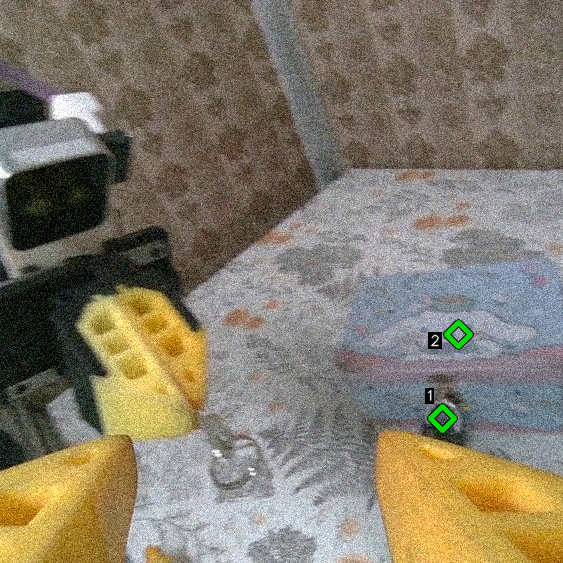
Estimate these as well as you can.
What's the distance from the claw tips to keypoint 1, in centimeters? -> 32.2
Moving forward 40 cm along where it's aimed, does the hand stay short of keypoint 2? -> No.
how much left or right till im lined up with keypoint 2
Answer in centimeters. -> right 16.7
